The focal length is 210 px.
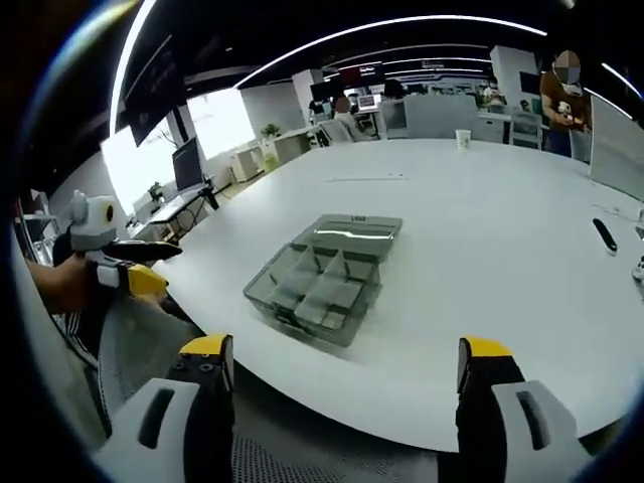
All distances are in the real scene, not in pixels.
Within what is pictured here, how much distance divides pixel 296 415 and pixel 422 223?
37.1 centimetres

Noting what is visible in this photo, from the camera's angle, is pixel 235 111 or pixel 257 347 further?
pixel 235 111

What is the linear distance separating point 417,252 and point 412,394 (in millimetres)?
220

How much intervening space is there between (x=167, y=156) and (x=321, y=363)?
4741 mm

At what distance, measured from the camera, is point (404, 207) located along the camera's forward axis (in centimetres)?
44.2

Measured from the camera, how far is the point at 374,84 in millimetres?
2377

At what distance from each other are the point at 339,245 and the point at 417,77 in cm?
570.1

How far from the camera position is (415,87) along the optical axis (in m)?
3.897

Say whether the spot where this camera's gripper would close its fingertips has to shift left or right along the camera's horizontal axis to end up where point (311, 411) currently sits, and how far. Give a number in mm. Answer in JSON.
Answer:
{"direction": "left", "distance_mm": 40}

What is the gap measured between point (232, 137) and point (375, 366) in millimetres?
5655

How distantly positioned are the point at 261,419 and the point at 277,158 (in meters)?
4.338

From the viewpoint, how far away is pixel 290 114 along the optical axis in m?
5.423

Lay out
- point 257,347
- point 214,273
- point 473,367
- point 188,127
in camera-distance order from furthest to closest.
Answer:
point 188,127
point 214,273
point 257,347
point 473,367

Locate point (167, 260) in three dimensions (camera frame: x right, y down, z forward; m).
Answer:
(-0.592, 0.053, 0.561)

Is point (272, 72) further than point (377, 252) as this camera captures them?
Yes

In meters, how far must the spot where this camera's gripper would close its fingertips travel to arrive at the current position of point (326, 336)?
0.112

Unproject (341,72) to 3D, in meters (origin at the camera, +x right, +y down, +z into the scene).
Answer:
(0.053, -2.554, 2.391)

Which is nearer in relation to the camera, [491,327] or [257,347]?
[491,327]

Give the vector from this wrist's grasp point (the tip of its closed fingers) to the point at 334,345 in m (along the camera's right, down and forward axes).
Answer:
(-0.015, 0.065, 0.106)

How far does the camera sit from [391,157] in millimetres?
778

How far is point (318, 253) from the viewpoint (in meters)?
0.326

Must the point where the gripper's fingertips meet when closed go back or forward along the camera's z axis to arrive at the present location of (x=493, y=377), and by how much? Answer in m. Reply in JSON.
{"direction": "back", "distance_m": 0.074}

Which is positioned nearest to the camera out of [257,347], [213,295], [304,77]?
[257,347]

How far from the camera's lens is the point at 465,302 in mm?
228

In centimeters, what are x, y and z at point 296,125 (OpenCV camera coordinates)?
(-125.8, -361.8, 561.1)

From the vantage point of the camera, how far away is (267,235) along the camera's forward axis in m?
0.493

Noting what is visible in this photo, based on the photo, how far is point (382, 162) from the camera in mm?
738
